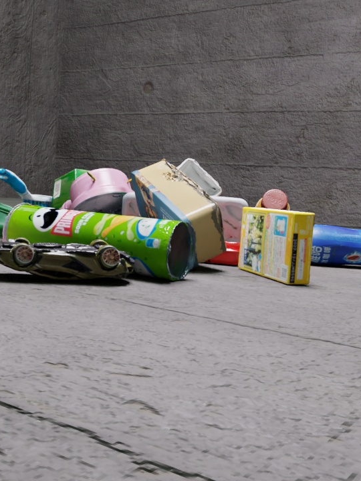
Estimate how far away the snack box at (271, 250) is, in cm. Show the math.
Opposite edges: (285, 209), (286, 284)
Physical span parallel to the image plane ≈ 9.6 cm
Span in pixels = √((286 − 285)² + (284 − 209)²) = 75 px
Focal length ≈ 610 px
Distance from the camera = focal length × physical span ÷ span in pixels = 610 × 9.6 ÷ 75 = 78.1 cm
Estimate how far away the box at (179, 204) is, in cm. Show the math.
Opposite edges: (133, 171), (224, 251)
Physical span parallel to the image plane ≈ 16.7 cm
Span in pixels = √((224 − 133)² + (251 − 171)²) = 121 px
Distance from the camera = focal length × physical span ÷ span in pixels = 610 × 16.7 ÷ 121 = 84.2 cm
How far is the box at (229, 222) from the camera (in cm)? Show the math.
Opposite edges: (121, 212), (240, 226)
Physical span parallel to the image plane ≈ 18.3 cm
Span in pixels = √((240 − 121)² + (226 − 212)²) = 120 px
Distance from the camera = focal length × physical span ÷ span in pixels = 610 × 18.3 ÷ 120 = 93.0 cm
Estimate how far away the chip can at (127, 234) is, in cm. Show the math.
Opposite edges: (3, 229), (193, 253)
Physical span parallel to the image plane ≈ 23.2 cm
Span in pixels = √((193 − 3)² + (253 − 229)²) = 192 px
Distance from the camera = focal length × physical span ÷ span in pixels = 610 × 23.2 ÷ 192 = 73.7 cm
